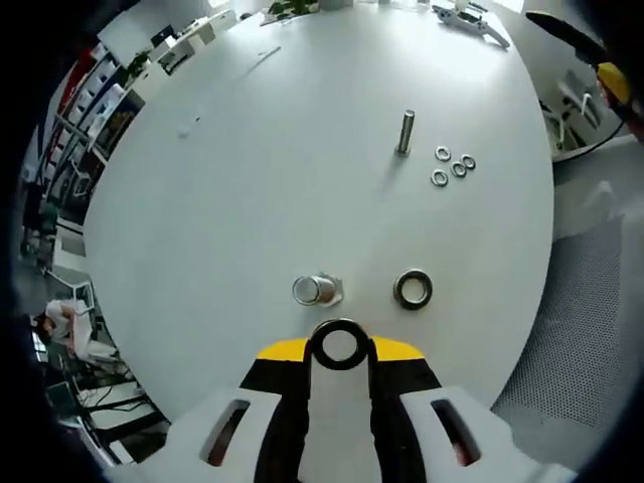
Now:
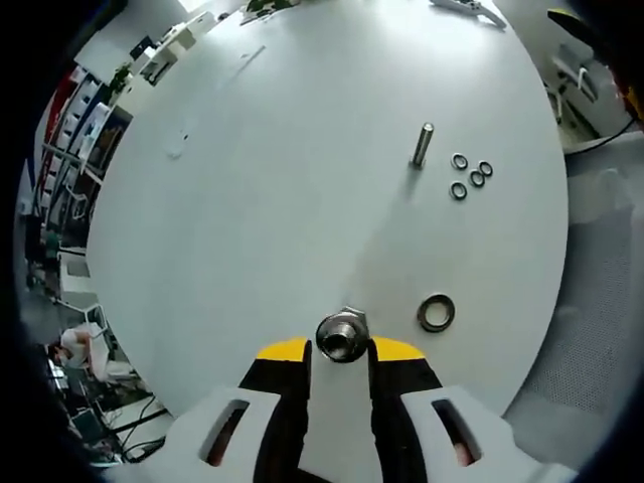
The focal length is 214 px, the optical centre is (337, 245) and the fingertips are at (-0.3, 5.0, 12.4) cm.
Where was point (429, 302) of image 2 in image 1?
[405, 278]
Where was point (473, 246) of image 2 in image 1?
[453, 230]
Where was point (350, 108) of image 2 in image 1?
[348, 104]
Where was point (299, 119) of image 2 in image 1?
[301, 112]
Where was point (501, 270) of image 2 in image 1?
[482, 257]
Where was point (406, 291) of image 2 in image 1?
[382, 272]
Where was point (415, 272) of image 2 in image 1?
[392, 255]
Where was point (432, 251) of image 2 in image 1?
[411, 231]
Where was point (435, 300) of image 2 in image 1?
[411, 276]
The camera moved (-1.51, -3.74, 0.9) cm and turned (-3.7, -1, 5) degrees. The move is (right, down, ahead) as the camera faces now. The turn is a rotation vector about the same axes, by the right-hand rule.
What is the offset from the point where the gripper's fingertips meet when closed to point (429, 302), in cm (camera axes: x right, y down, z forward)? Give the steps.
Same point in image 1: (405, 278)
Lens distortion: too large to triangulate
Estimated depth: about 17.5 cm
Right of the camera: about 8.2 cm
Down from the camera: about 5.2 cm
Offset = (right, down, depth) - fingertips = (8.2, 5.2, 17.5) - (-0.3, 5.0, 12.4) = (8.5, 0.2, 5.1) cm
Would closing now pinch that exact spot? no
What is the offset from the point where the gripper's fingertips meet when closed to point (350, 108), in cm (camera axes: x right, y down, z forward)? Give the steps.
Same point in image 1: (348, 104)
Lens distortion: too large to triangulate
Estimated depth: about 21.7 cm
Right of the camera: about 1.6 cm
Down from the camera: about -16.4 cm
Offset = (right, down, depth) - fingertips = (1.6, -16.4, 21.7) - (-0.3, 5.0, 12.4) = (1.9, -21.4, 9.3) cm
Would closing now pinch that exact spot? no
